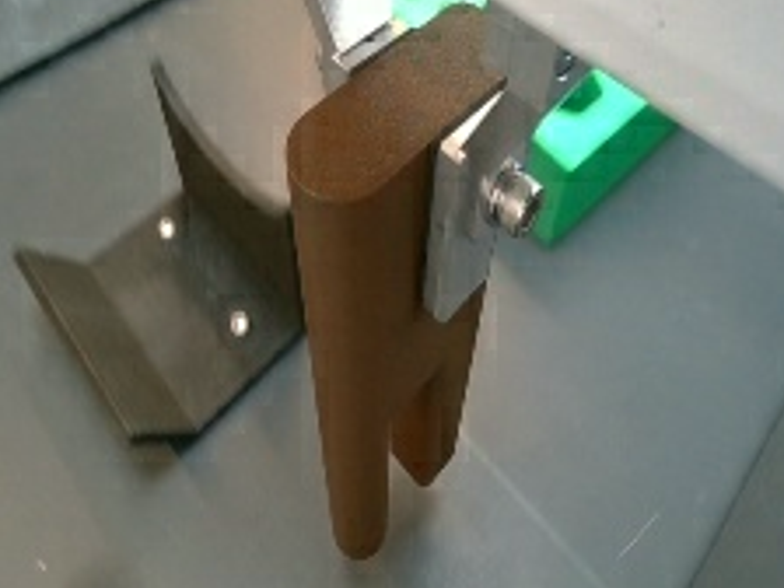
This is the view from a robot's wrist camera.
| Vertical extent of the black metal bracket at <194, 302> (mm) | 57 |
